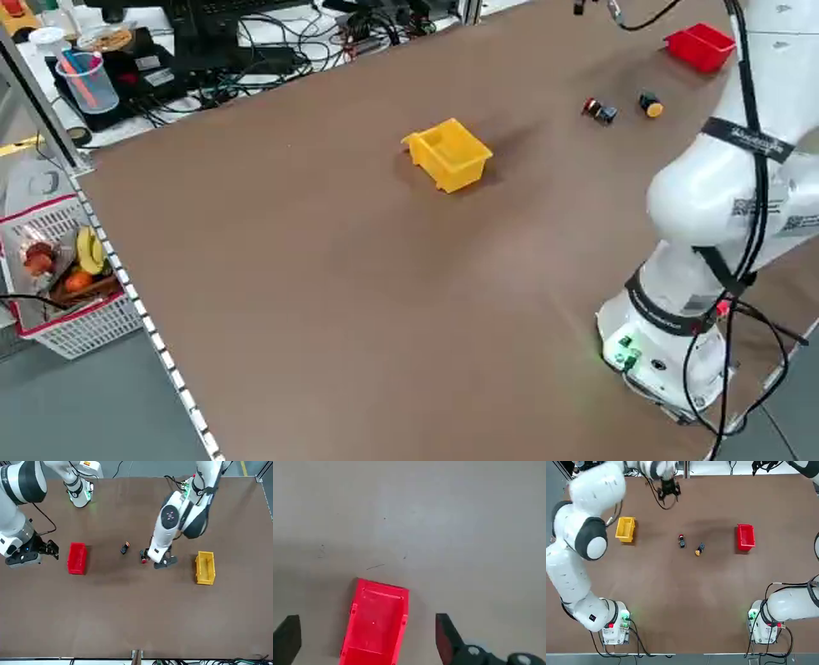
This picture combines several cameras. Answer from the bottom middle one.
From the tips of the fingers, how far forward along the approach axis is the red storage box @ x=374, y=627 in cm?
35.1 cm

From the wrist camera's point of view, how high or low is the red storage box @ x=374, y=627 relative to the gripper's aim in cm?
19.9 cm down

